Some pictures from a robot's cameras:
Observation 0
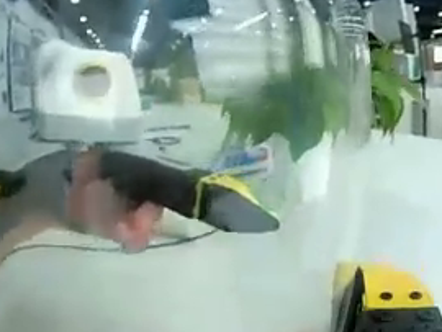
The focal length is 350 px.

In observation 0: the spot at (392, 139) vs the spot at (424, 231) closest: The spot at (424, 231)
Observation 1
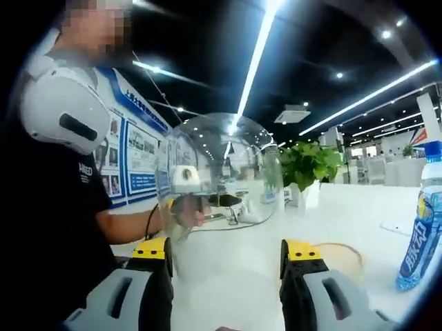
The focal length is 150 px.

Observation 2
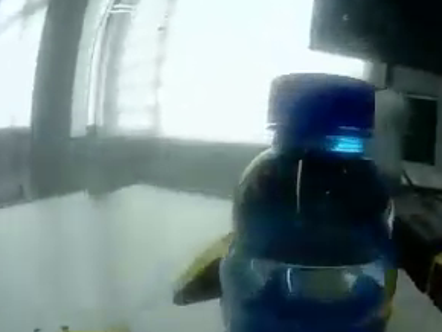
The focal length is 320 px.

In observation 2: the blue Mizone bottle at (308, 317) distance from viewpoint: 8.3 centimetres
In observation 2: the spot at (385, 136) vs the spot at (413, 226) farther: The spot at (385, 136)
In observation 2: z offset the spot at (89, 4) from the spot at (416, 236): 176.3 centimetres
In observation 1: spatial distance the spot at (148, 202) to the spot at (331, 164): 254.3 centimetres
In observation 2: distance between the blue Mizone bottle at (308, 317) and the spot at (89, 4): 239.0 centimetres
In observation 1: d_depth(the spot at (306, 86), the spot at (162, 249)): 248.6 centimetres
